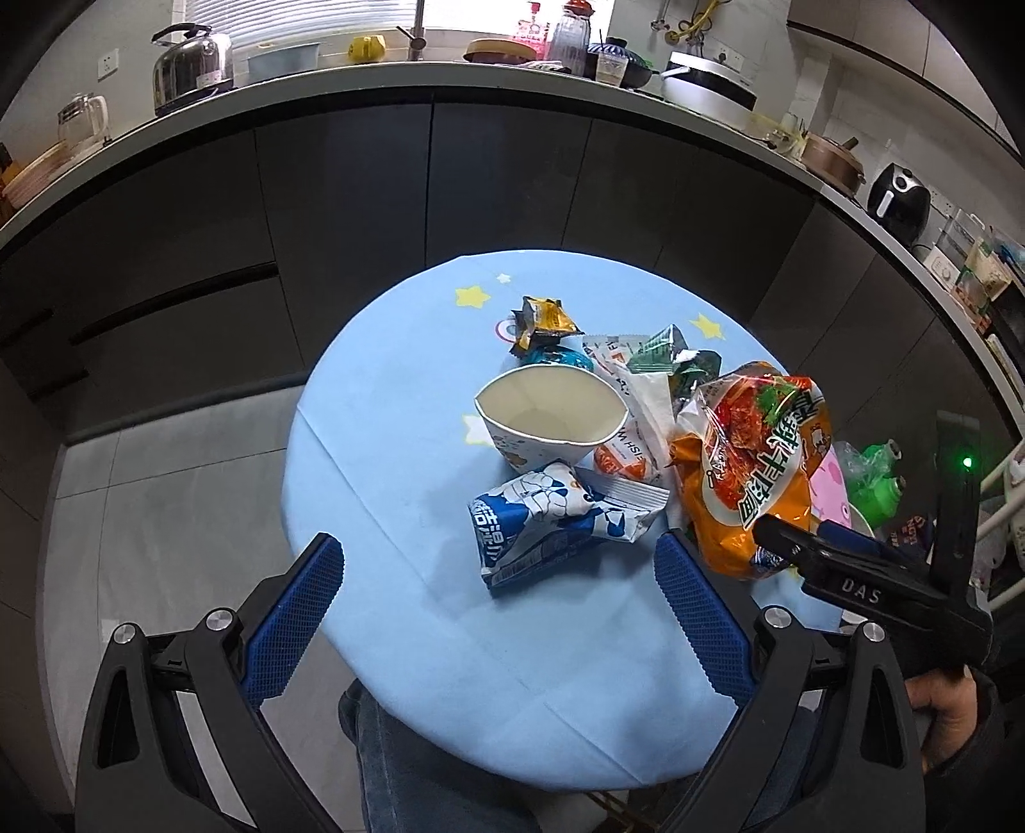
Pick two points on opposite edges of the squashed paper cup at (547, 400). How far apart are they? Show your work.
Real size ≈ 6.4 cm
Edge pixels: (528, 364), (579, 461)
Size in the image = sqrt((579 - 528)^2 + (461 - 364)^2) = 110 px
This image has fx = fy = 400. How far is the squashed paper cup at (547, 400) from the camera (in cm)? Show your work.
Depth = focal length * real size / size in the image = 400 * 6.4 / 110 = 23.3 cm
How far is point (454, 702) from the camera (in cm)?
18.5
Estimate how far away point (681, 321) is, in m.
0.43
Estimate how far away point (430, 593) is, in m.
0.22
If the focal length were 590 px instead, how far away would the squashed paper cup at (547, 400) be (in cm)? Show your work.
Depth = focal length * real size / size in the image = 590 * 6.4 / 110 = 34.3 cm
